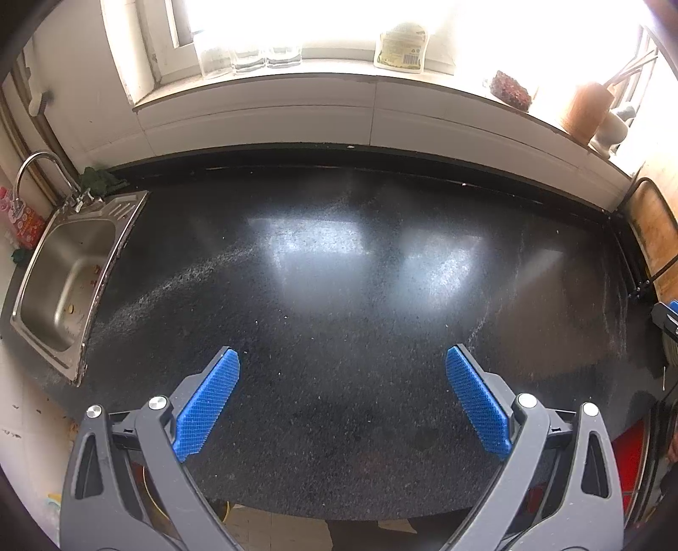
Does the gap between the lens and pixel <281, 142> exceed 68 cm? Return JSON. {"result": false}
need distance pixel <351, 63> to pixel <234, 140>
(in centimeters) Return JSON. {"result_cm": 24}
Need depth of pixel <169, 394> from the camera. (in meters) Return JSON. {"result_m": 0.24}
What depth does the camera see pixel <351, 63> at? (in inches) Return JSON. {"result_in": 12}
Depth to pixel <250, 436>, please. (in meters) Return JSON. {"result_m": 0.23}
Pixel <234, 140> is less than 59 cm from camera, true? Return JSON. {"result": true}
